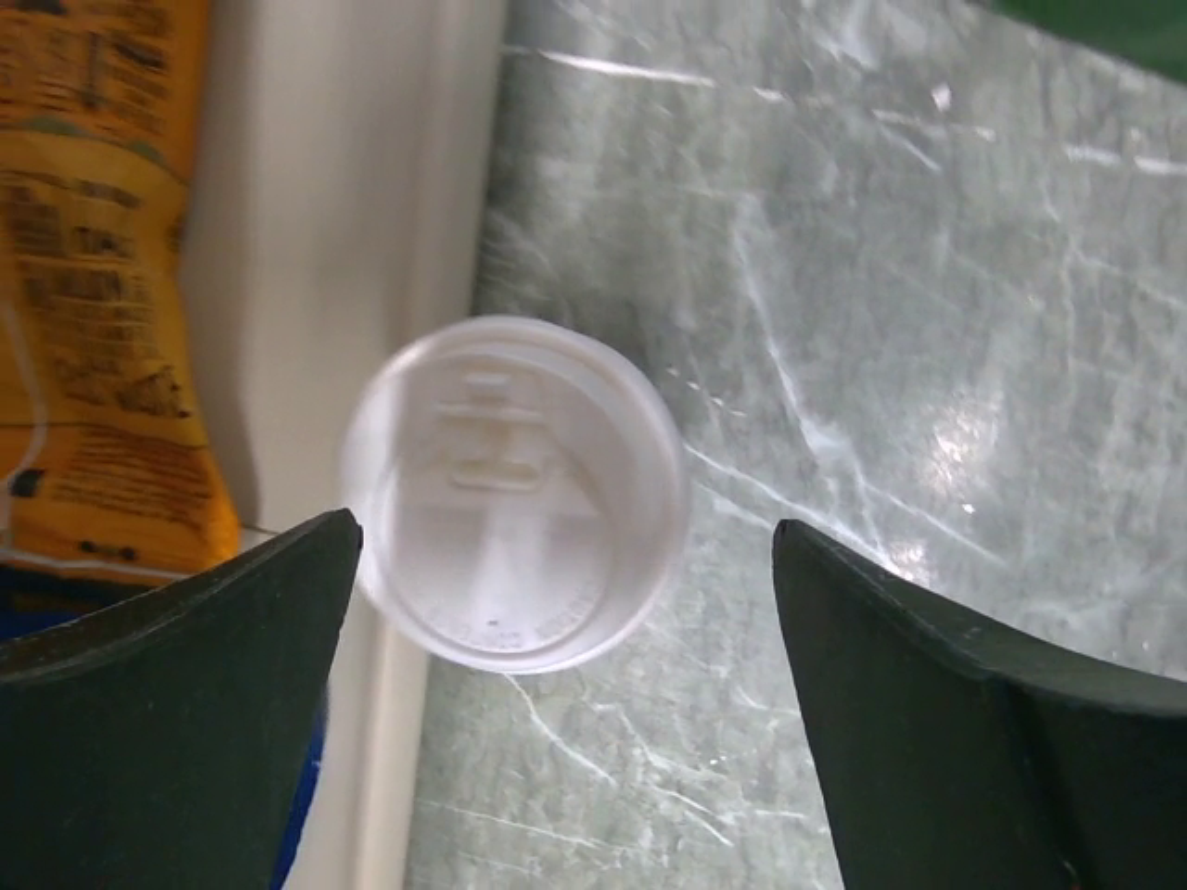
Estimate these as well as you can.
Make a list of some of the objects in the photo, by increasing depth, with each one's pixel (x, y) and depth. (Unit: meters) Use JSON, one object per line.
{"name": "white plastic cup", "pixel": [518, 492], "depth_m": 0.168}
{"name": "orange snack bag", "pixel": [108, 470], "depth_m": 0.256}
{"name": "white tray", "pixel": [338, 193], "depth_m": 0.258}

